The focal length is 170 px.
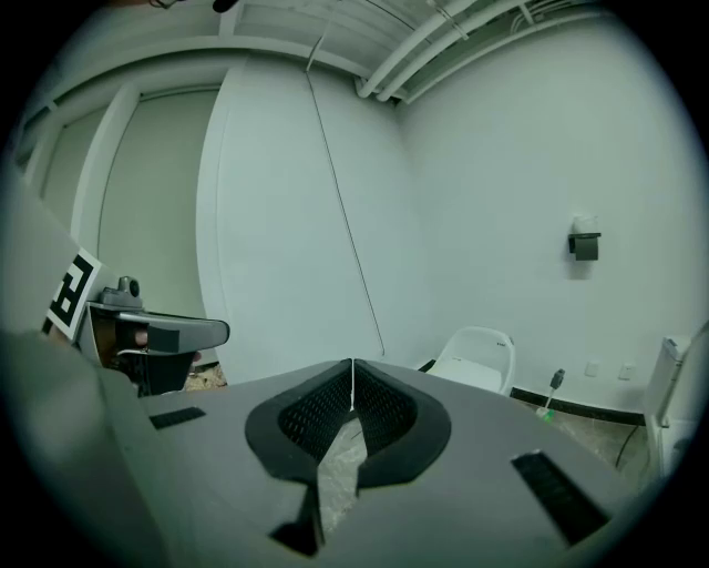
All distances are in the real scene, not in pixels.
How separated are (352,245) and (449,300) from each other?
0.892 m

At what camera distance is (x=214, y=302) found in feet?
1.989

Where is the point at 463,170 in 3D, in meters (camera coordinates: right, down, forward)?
(0.758, -0.772, 0.929)

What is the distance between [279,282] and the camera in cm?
76.3

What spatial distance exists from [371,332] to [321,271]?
503 mm

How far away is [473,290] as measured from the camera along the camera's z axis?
1.065 meters

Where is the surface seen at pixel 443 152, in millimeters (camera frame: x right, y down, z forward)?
(668, -968, 1000)

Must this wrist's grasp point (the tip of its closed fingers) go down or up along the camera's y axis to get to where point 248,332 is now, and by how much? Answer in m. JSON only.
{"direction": "down", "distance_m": 0.186}

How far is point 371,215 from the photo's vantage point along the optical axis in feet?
3.440

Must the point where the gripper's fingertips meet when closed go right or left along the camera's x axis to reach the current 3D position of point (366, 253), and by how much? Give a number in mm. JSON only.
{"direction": "right", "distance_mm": 74}

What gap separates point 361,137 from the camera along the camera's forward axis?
3.321ft

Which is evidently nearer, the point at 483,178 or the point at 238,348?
the point at 238,348

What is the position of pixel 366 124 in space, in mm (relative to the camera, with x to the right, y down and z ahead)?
(85, -1223, 1037)

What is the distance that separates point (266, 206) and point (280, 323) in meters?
0.572

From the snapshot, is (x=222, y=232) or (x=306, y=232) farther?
(x=306, y=232)

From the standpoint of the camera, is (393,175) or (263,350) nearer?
(263,350)

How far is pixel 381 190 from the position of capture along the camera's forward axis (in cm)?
109.7

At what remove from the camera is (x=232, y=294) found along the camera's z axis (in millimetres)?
650

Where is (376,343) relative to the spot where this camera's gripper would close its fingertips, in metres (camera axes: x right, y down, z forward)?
(0.145, 0.362, 0.959)

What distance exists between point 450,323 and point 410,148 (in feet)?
5.065

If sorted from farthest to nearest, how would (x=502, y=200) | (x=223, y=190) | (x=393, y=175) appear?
(x=393, y=175)
(x=502, y=200)
(x=223, y=190)

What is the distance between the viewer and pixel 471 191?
93.3 centimetres

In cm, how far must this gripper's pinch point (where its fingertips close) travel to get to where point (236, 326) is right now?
77.7

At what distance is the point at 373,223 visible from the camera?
1.057m

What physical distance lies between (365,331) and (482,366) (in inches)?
27.76

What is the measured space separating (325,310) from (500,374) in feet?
3.198

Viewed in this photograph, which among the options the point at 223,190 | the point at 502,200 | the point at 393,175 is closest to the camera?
the point at 223,190
